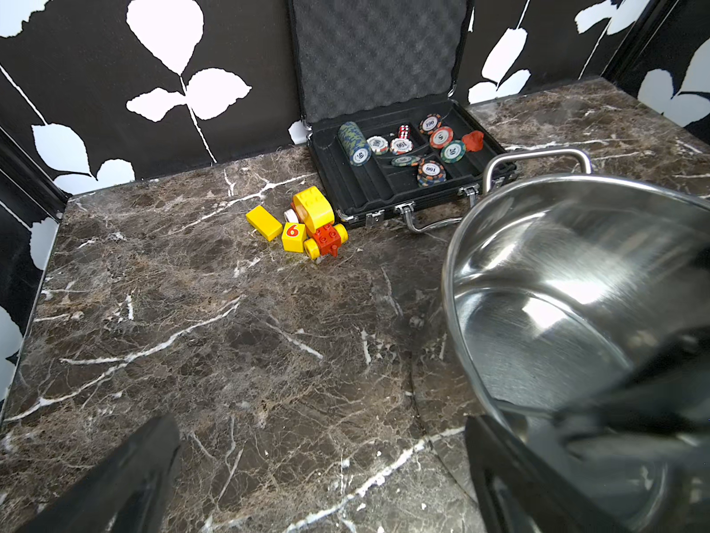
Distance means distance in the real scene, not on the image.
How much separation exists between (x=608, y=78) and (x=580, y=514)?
0.982 m

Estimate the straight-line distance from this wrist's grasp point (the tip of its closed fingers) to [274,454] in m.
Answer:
0.256

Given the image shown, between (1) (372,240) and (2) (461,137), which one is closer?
(1) (372,240)

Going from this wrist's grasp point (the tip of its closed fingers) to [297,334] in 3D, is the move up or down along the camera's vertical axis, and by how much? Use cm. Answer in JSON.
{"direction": "down", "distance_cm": 3.1}

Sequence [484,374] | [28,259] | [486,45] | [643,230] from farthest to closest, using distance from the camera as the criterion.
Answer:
[486,45]
[28,259]
[484,374]
[643,230]

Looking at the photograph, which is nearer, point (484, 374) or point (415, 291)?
point (484, 374)

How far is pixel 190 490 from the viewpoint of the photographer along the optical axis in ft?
0.923

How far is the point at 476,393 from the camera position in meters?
0.182

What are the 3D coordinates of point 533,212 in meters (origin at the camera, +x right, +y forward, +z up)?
(0.170, 0.312, 0.050)

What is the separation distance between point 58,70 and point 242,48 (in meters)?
0.262

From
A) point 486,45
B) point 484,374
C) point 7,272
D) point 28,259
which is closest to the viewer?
point 484,374

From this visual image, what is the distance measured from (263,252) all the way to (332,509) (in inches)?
11.77

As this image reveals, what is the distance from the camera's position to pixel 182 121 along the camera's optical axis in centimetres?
48.3

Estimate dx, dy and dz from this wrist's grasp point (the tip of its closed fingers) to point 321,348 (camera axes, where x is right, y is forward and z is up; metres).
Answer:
(-0.031, 0.267, -0.045)

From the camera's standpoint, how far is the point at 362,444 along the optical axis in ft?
1.029

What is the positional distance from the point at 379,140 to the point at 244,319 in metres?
0.382

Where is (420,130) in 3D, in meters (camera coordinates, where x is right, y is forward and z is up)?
(0.119, 0.579, 0.242)

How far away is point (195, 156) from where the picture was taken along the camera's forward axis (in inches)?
21.19

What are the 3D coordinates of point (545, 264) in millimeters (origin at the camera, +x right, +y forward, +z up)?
(209, 362, 2)

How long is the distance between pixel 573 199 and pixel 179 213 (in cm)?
52.2

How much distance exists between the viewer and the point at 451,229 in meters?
0.469

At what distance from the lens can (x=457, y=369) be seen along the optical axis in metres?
0.196

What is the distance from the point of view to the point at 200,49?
16.50 inches

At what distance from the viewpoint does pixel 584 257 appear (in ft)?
1.118

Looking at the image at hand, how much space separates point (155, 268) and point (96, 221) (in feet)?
0.527

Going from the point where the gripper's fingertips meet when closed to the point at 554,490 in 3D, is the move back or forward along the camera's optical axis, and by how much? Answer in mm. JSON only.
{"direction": "back", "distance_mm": 25}

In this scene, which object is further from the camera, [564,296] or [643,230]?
[564,296]
